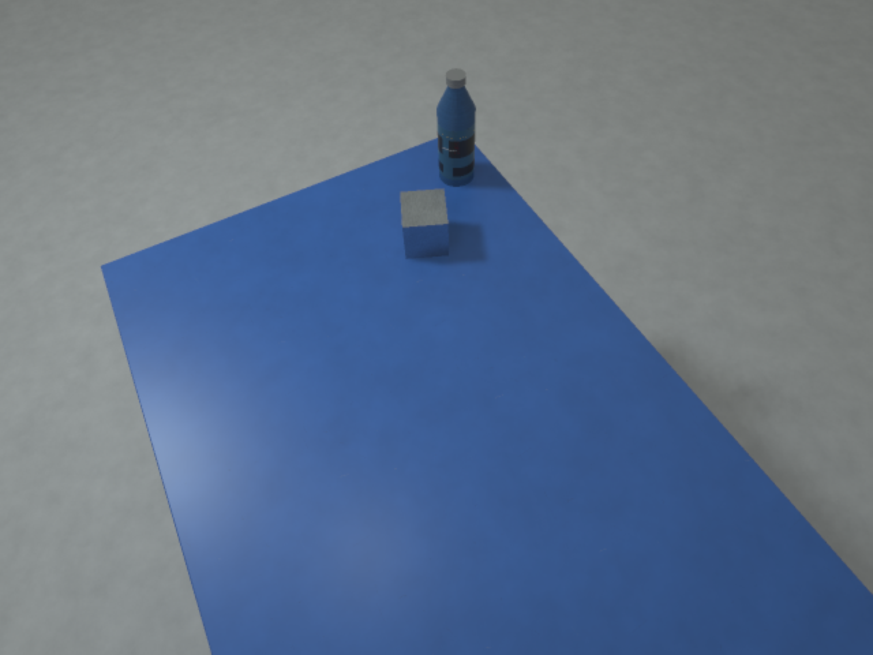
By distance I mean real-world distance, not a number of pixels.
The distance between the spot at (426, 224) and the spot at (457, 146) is 16.1 cm.
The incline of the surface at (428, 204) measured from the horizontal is 0 deg.
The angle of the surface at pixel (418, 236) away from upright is 0 deg.
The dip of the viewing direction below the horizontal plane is 56 deg.
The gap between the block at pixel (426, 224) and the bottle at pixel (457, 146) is 8.1 cm.
